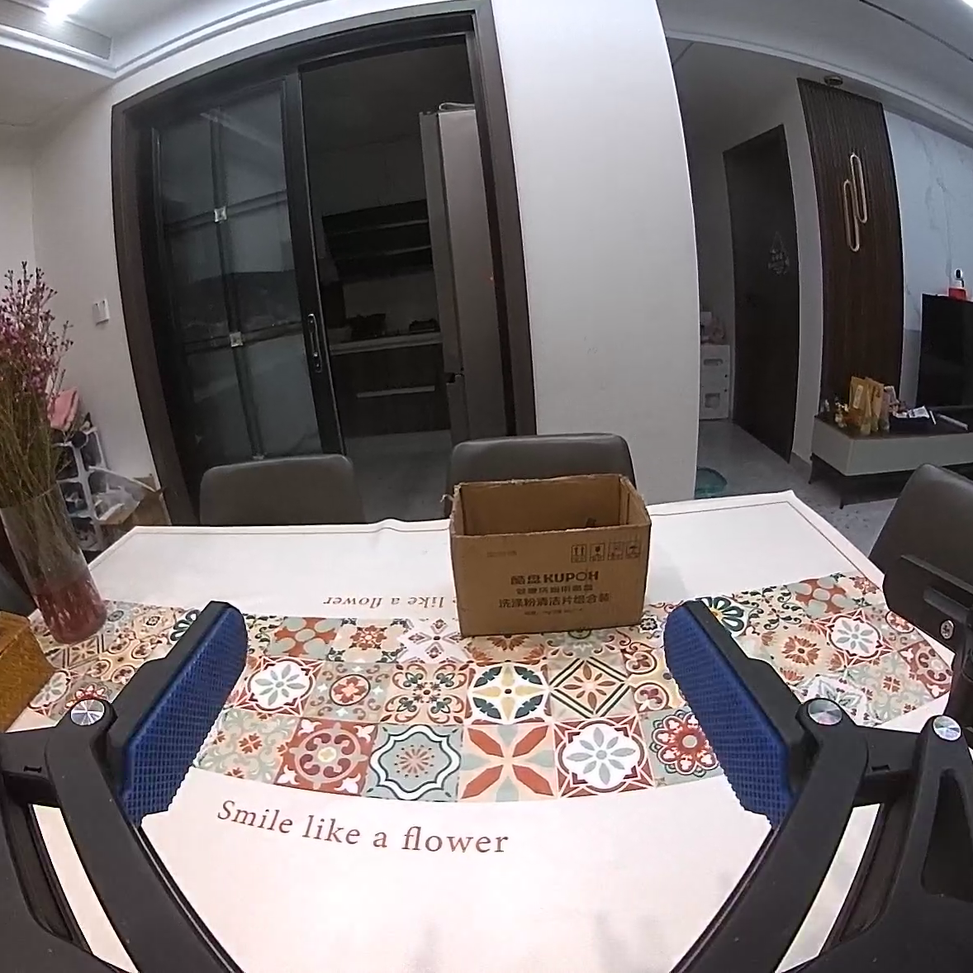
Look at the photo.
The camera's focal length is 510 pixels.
Do you know how wide the cardboard box located at x=554, y=553 is in m? Number only. 0.226
distance from camera to the cardboard box located at x=554, y=553 in m? Number only. 0.557
